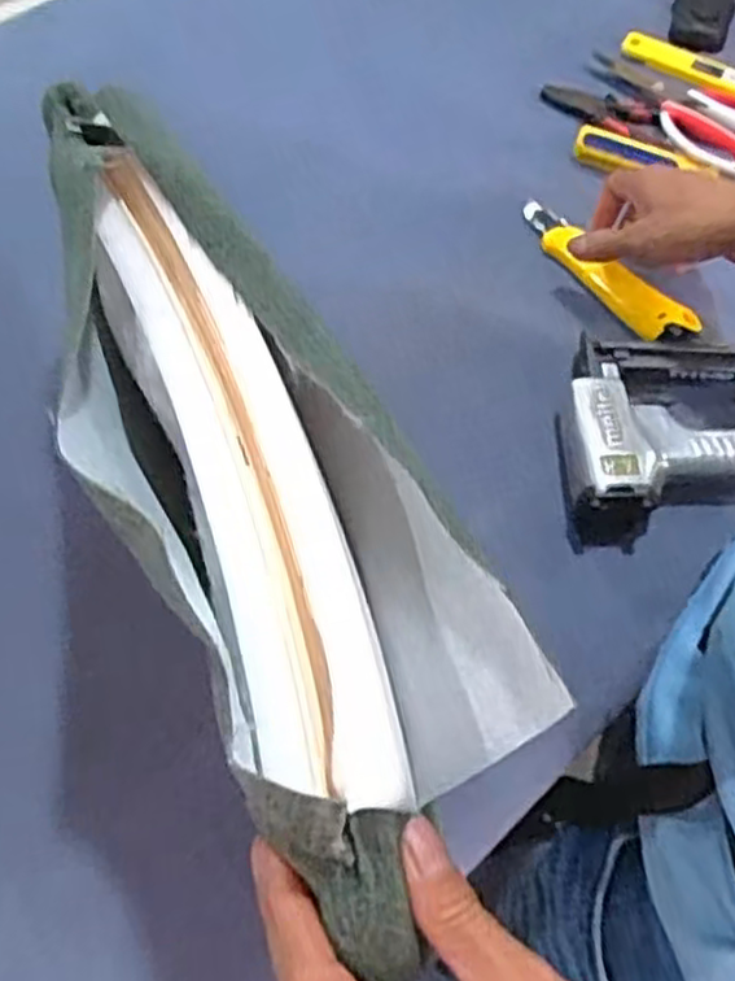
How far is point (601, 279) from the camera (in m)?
0.65
